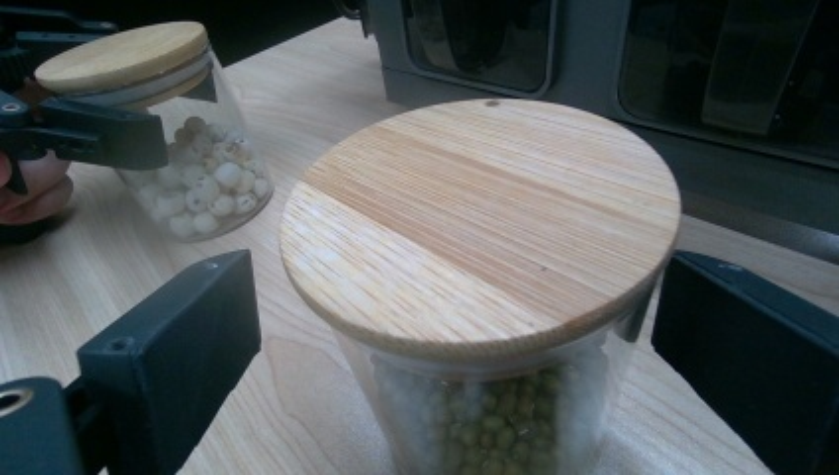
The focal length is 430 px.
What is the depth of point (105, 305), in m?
0.238
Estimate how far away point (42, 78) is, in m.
0.227
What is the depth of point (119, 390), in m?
0.061
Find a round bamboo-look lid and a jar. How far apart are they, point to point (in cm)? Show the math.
Round bamboo-look lid: pixel (123, 60), depth ≈ 22.7 cm
Jar: pixel (479, 228), depth ≈ 10.5 cm
Offset across the image ≈ 19.5 cm
Depth offset = 22.7 - 10.5 = 12.2 cm
Distance = sqrt(offset across the image^2 + depth offset^2) = sqrt(19.5^2 + 12.2^2) = 23.0 cm
